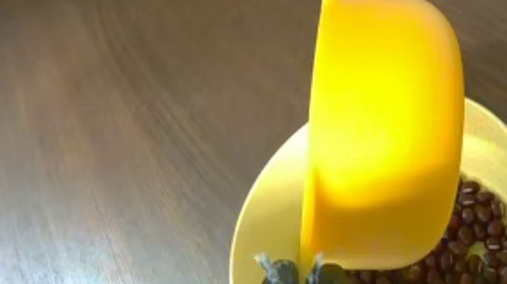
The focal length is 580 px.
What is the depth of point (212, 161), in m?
0.393
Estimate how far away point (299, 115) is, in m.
0.380
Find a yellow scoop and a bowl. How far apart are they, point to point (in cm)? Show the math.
Yellow scoop: pixel (387, 89), depth ≈ 10.8 cm
Bowl: pixel (493, 163), depth ≈ 22.1 cm
Gap in the image plane ≈ 6.3 cm
Depth gap = 22.1 - 10.8 = 11.3 cm
Straight-line distance = √(gap in the image plane² + depth gap²) = √(6.3² + 11.3²) = 12.9 cm
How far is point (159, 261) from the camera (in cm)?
35.9
